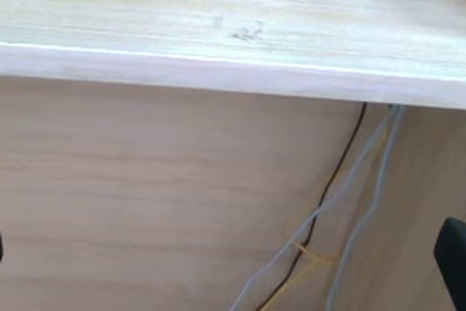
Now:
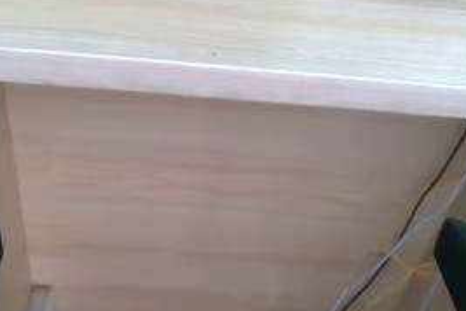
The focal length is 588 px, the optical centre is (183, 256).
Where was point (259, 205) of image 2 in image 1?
[165, 194]
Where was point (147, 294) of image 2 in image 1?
[67, 285]
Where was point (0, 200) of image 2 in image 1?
out of view
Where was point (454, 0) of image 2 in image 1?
out of view
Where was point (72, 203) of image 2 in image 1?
out of view
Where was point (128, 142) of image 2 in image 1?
[24, 130]
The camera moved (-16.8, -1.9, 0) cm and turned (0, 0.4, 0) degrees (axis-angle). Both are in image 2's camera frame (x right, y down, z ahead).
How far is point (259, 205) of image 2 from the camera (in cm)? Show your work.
Same point in image 1: (165, 194)
Lens distortion: small
Without the rotation = (165, 194) rotated by (0, -0.4, 0) degrees = (161, 194)
Parallax in x = 161 − 259 = -98 px
Pixels from centre = 161 − 183 = -22 px
Depth = (focal length × move right − pixels from centre × move ahead) ÷ parallax = (588 × (-16.8) − (-22) × 0) ÷ (-98) = (-9878.4 − 0) ÷ (-98) = -9878.4 ÷ (-98) = 100.8 cm
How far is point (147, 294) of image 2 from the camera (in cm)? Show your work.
Same point in image 1: (67, 285)
Lens distortion: small
Without the rotation = (67, 285) rotated by (0, -0.4, 0) degrees = (63, 285)
Parallax in x = 63 − 147 = -84 px
Pixels from centre = 63 − 183 = -120 px
Depth = (focal length × move right − pixels from centre × move ahead) ÷ parallax = (588 × (-16.8) − (-120) × 0) ÷ (-84) = (-9878.4 − 0) ÷ (-84) = -9878.4 ÷ (-84) = 117.6 cm
